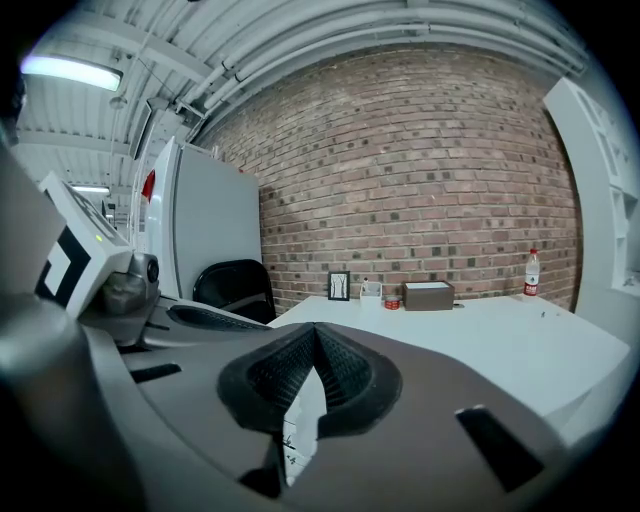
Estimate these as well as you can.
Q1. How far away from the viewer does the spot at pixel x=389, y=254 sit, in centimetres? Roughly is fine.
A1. about 66 cm

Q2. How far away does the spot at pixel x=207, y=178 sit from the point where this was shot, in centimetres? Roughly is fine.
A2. about 55 cm

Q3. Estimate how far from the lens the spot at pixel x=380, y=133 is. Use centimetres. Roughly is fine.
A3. about 63 cm

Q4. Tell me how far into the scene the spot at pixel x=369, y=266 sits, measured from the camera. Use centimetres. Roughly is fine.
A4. about 70 cm

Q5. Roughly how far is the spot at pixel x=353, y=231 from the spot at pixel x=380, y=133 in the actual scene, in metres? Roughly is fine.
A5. about 0.54 m

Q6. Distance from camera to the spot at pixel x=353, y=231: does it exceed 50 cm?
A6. yes

